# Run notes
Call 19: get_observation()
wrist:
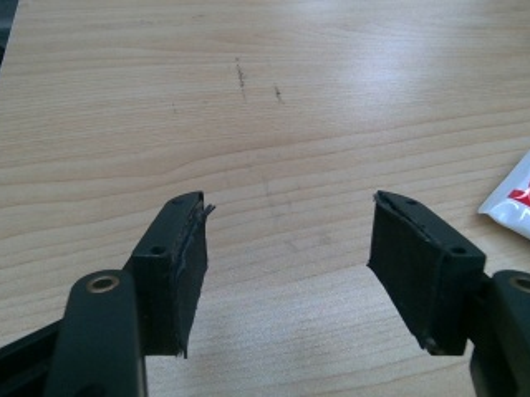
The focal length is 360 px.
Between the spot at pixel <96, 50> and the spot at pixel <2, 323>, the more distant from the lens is the spot at pixel <96, 50>.
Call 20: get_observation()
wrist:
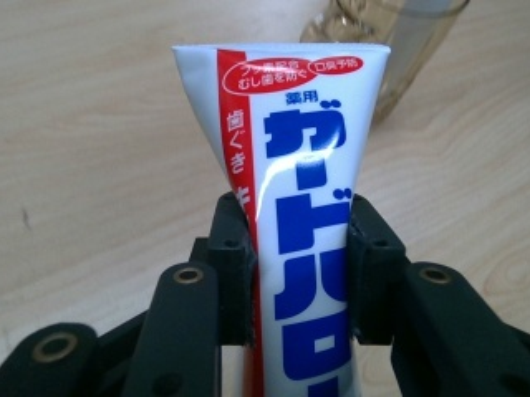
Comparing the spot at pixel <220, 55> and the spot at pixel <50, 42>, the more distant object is the spot at pixel <50, 42>.
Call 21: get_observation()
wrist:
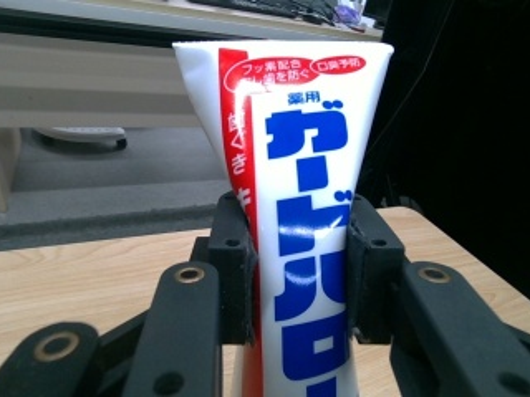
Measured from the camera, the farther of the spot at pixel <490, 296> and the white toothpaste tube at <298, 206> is the spot at pixel <490, 296>.
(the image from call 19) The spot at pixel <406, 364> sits 5 in from the camera.
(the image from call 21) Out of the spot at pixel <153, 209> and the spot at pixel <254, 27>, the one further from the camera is the spot at pixel <153, 209>.
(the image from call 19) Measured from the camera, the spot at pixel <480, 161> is 8 in away.
